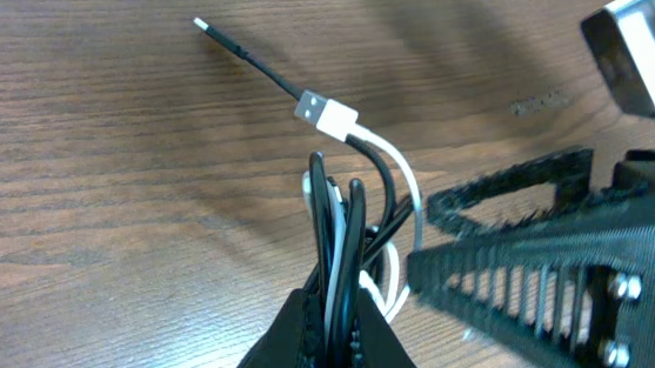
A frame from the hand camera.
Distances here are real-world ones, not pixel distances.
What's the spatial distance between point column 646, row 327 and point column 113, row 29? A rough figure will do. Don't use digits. three hundred twenty millimetres
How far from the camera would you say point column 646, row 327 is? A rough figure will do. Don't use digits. ninety-six millimetres
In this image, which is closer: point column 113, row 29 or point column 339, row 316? point column 339, row 316
